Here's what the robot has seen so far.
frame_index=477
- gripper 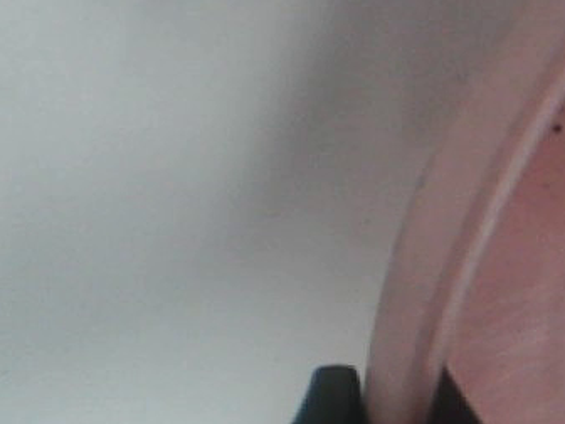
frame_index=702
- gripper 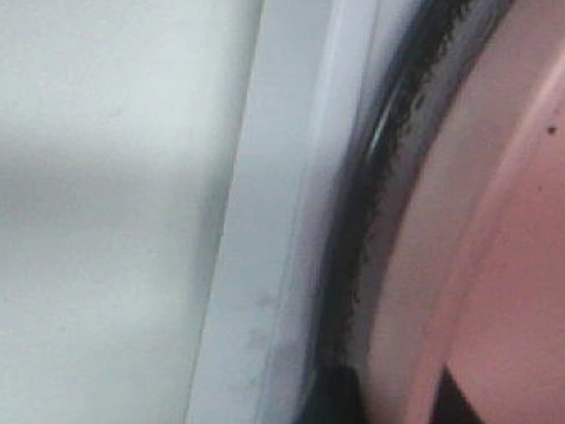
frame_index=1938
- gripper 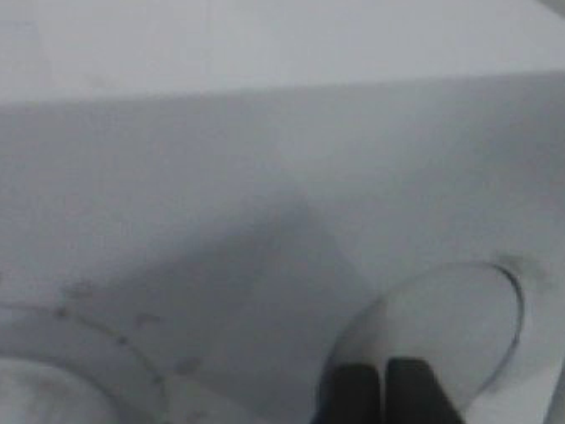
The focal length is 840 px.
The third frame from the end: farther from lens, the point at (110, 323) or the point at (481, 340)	the point at (110, 323)
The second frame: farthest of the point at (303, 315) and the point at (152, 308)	the point at (152, 308)
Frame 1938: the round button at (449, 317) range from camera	12.1 cm
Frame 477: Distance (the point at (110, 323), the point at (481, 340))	8.9 cm
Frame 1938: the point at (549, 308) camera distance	13.0 cm
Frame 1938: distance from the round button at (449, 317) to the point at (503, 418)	3.1 cm
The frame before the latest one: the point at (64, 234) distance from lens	17.7 cm
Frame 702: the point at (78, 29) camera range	16.8 cm
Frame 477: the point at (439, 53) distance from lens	18.1 cm
